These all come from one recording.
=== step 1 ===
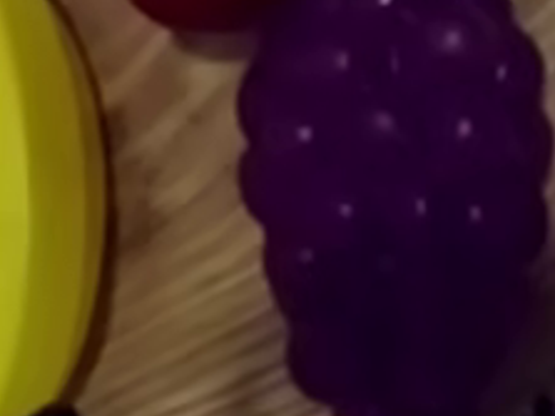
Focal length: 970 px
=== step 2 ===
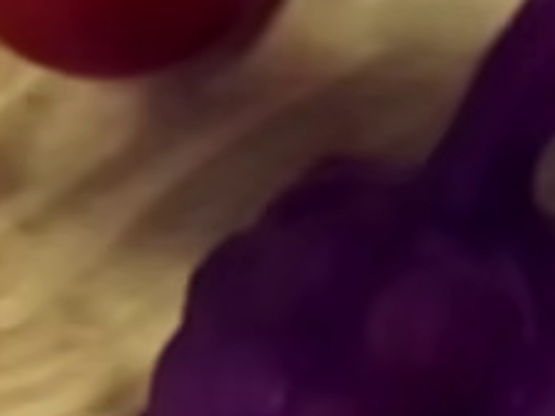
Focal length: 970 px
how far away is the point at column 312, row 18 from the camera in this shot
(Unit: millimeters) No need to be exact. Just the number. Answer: 164
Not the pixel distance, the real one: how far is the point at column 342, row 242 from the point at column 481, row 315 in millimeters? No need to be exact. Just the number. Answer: 17
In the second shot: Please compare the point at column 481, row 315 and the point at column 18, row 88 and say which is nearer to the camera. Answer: point at column 481, row 315
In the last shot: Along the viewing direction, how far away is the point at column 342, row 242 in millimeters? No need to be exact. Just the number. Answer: 104
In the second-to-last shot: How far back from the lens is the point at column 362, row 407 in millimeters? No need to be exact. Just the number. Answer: 199
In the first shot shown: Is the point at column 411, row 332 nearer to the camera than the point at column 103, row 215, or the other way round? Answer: point at column 411, row 332
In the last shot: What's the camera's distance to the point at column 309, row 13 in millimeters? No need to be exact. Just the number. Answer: 164
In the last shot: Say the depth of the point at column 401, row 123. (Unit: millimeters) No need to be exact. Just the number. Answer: 164
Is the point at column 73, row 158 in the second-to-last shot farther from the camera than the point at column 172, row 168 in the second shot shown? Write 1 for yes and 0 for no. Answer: 1
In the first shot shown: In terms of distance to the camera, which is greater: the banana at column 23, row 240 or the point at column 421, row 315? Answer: banana at column 23, row 240
